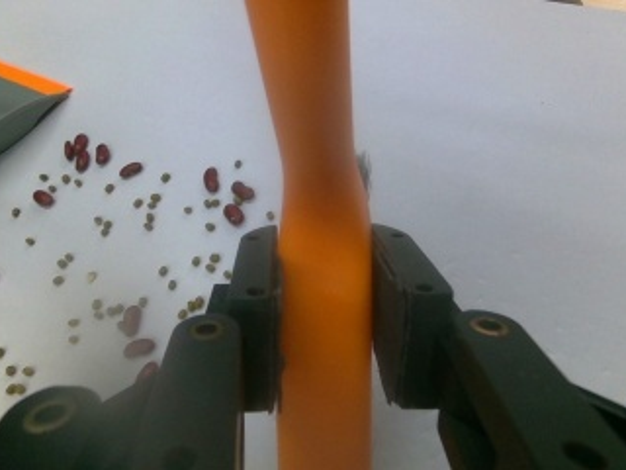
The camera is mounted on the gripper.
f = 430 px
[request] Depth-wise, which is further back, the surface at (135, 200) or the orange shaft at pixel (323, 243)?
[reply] the surface at (135, 200)
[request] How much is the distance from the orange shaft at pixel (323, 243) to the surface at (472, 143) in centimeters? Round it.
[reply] 18 cm
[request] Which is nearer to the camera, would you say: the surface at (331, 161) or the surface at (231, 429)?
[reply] the surface at (231, 429)
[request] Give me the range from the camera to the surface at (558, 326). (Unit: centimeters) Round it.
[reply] 19 cm
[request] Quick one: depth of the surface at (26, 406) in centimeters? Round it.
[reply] 5 cm
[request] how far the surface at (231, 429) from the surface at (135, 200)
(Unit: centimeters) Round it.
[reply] 22 cm
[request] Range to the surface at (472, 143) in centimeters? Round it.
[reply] 24 cm
